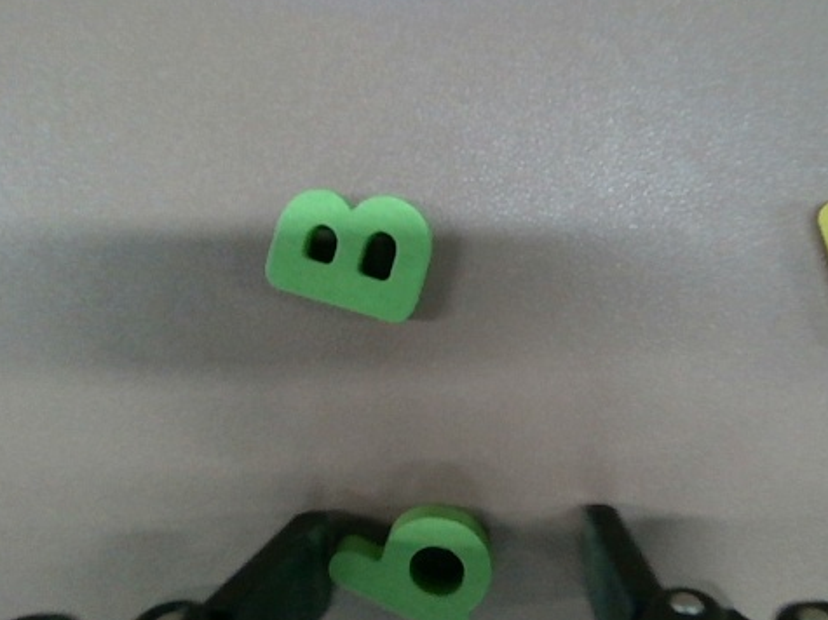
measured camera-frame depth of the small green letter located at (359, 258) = 13.6 centimeters
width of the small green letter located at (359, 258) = 3.1 centimeters
